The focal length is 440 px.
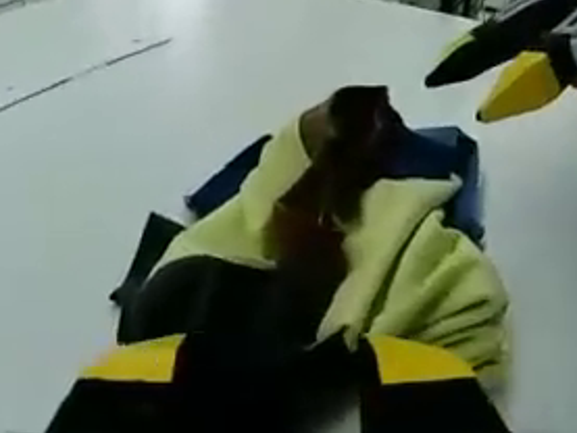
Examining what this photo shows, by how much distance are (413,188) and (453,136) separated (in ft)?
0.33

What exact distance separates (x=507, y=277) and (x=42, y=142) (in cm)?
37.6

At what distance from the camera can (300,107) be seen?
0.40m

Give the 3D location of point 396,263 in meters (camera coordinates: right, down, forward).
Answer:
(0.044, 0.020, 0.176)

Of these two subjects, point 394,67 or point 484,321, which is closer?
point 484,321

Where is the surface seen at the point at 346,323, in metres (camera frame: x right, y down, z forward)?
(0.020, 0.038, 0.151)

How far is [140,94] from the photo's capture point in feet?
1.38

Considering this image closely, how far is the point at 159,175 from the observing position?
0.31 metres

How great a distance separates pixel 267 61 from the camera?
49.1 cm

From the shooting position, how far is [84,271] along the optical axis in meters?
0.23

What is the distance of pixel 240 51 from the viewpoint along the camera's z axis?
0.52 metres

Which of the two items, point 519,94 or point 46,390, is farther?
point 519,94

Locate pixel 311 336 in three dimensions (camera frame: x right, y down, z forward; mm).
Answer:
(9, 47, 168)

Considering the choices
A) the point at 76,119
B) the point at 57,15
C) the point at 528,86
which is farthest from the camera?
the point at 57,15

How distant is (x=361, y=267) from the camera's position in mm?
172

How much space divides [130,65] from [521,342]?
493 mm

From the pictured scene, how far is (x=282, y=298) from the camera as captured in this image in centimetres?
18.0

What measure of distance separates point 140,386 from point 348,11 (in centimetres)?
73.6

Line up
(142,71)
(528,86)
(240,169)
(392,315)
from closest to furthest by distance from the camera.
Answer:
(392,315) < (528,86) < (240,169) < (142,71)

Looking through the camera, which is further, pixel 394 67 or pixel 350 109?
pixel 394 67

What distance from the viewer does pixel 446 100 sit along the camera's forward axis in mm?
417

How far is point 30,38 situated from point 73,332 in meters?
0.62

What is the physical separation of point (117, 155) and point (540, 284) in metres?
0.32
